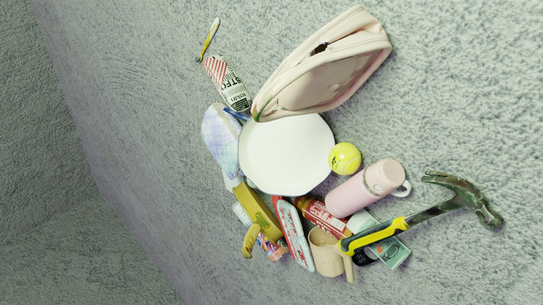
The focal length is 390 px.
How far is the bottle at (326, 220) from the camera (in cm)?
92.1
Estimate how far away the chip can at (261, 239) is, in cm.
120.2
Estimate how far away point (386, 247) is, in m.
0.808
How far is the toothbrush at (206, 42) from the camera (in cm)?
99.5
